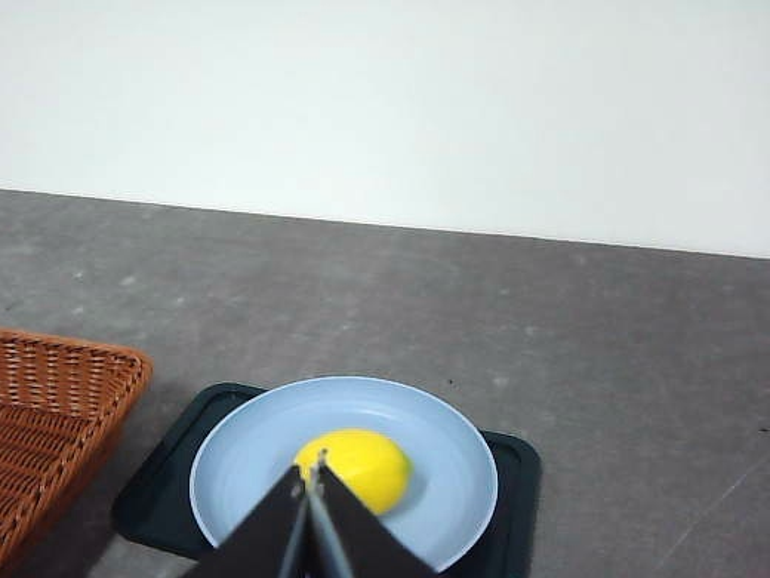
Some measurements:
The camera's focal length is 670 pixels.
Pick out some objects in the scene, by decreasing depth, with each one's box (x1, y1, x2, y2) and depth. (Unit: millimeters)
1. light blue plate: [190, 376, 498, 571], 436 mm
2. yellow lemon: [295, 428, 412, 514], 404 mm

